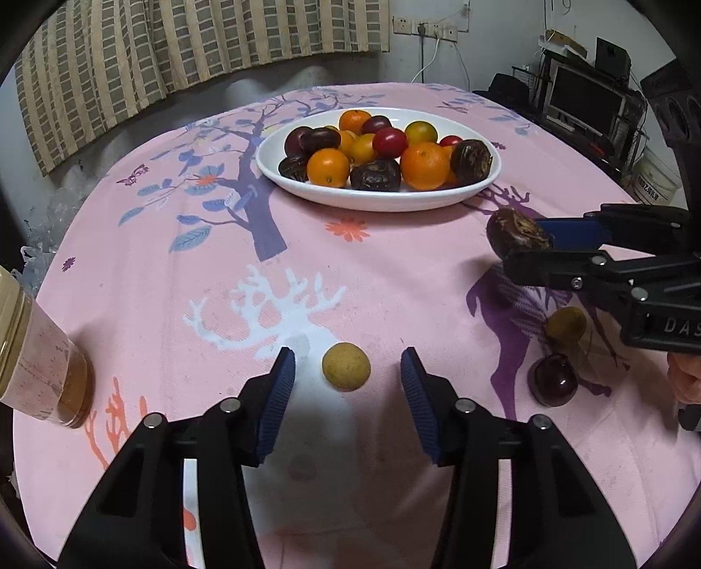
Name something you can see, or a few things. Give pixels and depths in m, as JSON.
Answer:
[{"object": "small yellow fruit", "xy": [346, 366], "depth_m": 0.120}]

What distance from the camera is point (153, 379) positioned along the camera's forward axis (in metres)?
0.129

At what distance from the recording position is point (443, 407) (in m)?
0.077

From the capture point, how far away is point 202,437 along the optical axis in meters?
0.060

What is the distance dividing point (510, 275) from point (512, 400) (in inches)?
2.70

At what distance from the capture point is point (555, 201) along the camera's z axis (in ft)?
0.737

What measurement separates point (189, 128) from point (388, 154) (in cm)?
46.9

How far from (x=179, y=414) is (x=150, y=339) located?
0.061m

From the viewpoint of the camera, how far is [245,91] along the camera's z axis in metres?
0.730

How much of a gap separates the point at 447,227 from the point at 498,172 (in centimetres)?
7.8

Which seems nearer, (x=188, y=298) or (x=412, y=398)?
(x=412, y=398)

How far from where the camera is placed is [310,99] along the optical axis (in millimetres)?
424

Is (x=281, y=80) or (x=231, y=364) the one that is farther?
(x=281, y=80)

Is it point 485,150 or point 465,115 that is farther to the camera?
point 465,115

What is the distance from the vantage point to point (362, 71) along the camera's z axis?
2.664ft

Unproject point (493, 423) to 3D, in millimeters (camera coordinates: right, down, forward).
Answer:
(44, 40, 64)

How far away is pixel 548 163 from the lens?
279 millimetres

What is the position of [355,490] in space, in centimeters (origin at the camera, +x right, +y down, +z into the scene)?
(0.4, 9.2, 9.8)
